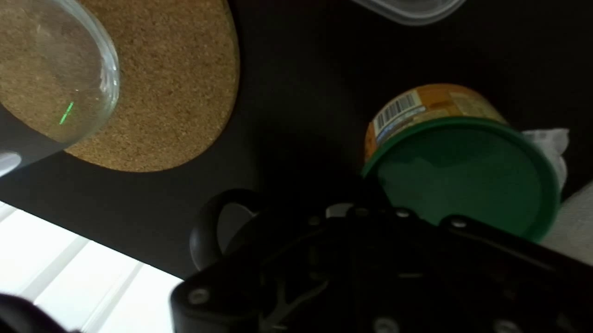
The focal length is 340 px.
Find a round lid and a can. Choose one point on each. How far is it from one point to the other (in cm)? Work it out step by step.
Round lid: at (463, 171), depth ≈ 16.2 cm
Can: at (438, 102), depth ≈ 17.2 cm
Offset in the image plane ≈ 3.6 cm
Depth offset = 17.2 − 16.2 = 1.0 cm
Total distance = √(offset in the image plane² + depth offset²) = √(3.6² + 1.0²) = 3.7 cm
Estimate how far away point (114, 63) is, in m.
0.183
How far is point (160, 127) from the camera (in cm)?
23.6
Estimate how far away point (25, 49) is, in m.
0.215
